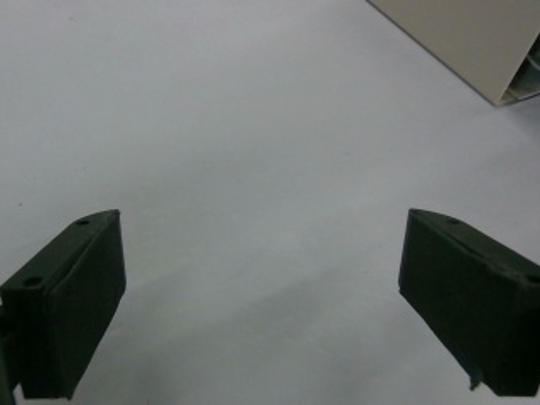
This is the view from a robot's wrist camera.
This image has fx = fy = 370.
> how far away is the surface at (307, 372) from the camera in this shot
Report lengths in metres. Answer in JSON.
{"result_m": 0.113}
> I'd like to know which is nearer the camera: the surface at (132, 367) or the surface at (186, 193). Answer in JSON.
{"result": "surface at (132, 367)"}
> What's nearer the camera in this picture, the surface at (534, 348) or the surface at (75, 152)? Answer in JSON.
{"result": "surface at (534, 348)"}
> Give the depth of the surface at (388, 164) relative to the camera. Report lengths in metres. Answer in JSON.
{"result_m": 0.170}
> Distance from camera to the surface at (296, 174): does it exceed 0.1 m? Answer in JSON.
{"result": true}
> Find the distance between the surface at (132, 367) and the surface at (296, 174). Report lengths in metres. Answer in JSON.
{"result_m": 0.094}
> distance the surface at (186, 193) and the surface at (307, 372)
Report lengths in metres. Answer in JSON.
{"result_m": 0.075}
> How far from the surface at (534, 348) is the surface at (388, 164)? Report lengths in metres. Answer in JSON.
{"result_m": 0.112}
